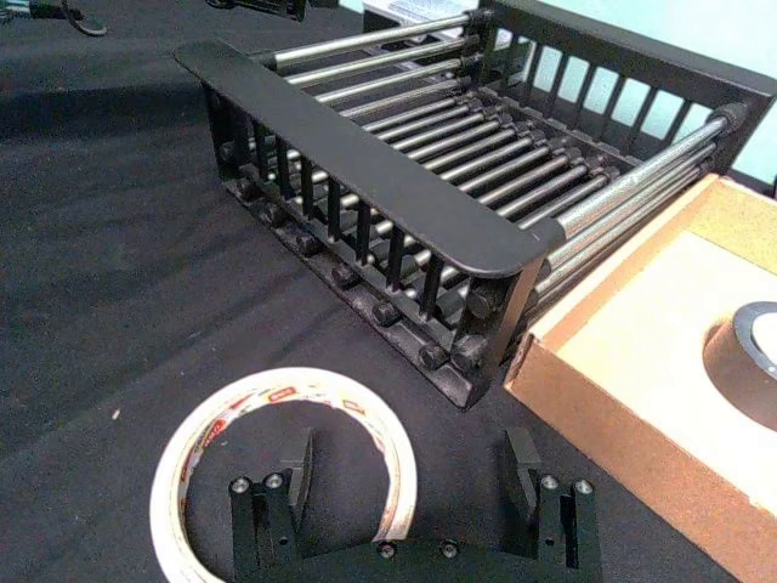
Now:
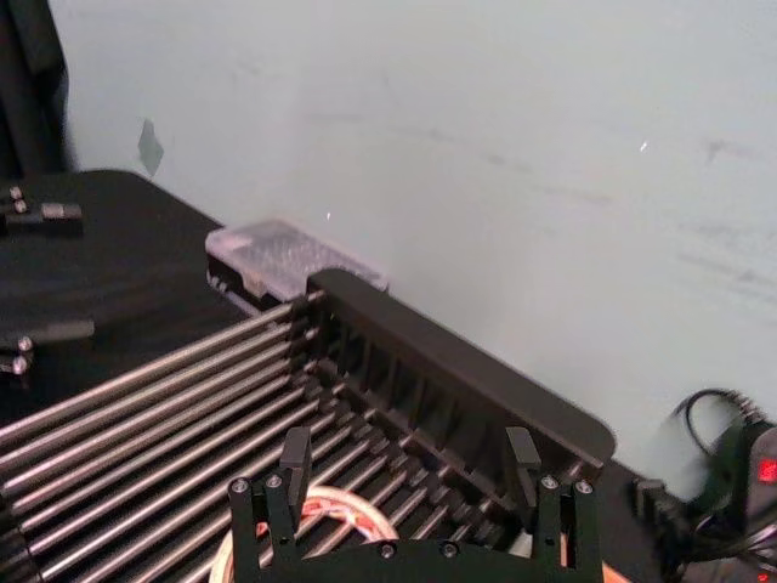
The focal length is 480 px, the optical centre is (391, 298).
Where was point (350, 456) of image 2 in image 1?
[518, 144]
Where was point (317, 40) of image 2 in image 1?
out of view
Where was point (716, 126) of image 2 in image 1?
out of view
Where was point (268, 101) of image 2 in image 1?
out of view
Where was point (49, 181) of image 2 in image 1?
out of view
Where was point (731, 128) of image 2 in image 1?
out of view
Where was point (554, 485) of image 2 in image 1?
on the gripper
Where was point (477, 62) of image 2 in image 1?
out of view
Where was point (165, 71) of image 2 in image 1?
out of view
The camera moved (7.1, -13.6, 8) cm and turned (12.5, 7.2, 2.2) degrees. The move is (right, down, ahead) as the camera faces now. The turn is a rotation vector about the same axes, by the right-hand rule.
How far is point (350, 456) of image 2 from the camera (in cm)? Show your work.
In image 1: (518, 144)
Lens distortion: small
Corrected for the turn = (518, 144) rotated by (-12.5, -7.2, -2.2) degrees = (447, 253)
Parallax in y = 253 - 456 = -203 px
Pixels from centre = 253 - 298 = -45 px
Depth = (focal length · move down - pixels from centre · move ahead) / parallax = (480 · (-13.6) - (-45) · 8) / (-203) = (-6528 - (-360)) / (-203) = -6168 / (-203) = 30.4 cm
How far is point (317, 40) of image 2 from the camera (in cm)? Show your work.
In image 1: out of view, so can't triangulate
Depth ≈ 39.8 cm
